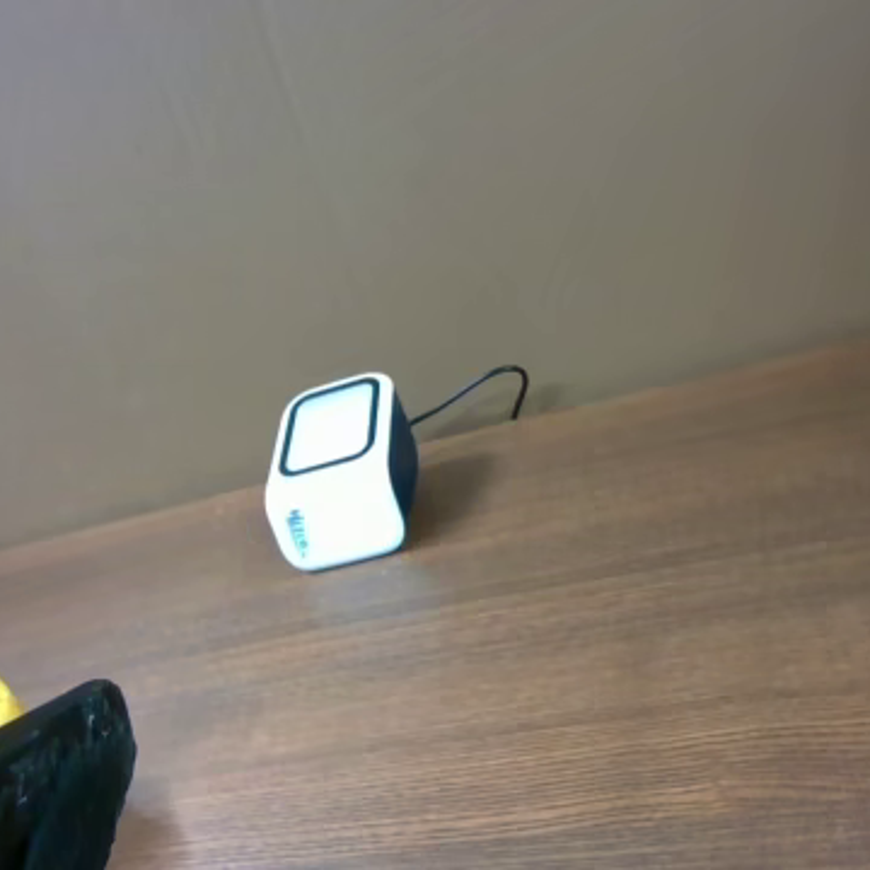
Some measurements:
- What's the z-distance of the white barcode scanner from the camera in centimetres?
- 51.2 cm
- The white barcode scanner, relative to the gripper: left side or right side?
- Left
